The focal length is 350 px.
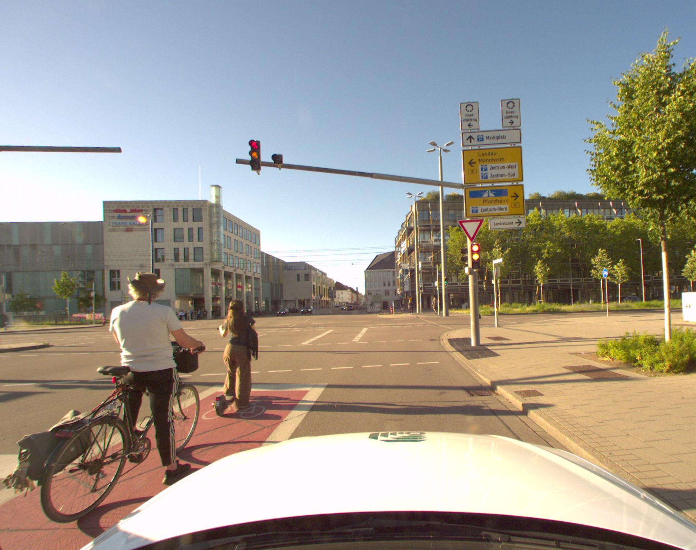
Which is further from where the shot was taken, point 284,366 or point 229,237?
point 229,237

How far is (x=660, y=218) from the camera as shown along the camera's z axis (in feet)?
21.5

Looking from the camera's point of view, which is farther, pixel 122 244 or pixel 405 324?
pixel 122 244

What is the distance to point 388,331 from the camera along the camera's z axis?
1769 cm

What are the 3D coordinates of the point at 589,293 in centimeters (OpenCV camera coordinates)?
(5434, 390, 7114)

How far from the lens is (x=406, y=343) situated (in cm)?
1212

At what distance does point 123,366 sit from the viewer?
9.94 ft

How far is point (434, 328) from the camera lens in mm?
17749

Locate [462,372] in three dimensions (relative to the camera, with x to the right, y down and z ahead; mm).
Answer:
(2474, 2045, 7010)

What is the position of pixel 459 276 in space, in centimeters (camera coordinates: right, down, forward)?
(2163, 24, 6408)

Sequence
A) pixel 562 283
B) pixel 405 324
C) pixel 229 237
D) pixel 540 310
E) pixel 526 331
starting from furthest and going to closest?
pixel 229 237
pixel 562 283
pixel 540 310
pixel 405 324
pixel 526 331

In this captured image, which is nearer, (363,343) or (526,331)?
(363,343)

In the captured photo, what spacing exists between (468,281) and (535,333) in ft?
176

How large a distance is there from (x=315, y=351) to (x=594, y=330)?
11211 millimetres

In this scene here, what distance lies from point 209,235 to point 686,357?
69529mm

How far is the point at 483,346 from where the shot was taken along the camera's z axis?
10260 mm

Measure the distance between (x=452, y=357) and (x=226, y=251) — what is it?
70.2 metres

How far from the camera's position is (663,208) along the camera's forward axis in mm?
6544

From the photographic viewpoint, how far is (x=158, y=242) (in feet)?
220

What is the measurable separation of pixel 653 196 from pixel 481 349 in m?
5.50

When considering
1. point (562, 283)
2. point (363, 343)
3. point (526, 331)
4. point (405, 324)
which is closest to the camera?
point (363, 343)

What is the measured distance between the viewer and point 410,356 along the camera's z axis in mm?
9172

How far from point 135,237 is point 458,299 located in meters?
61.9
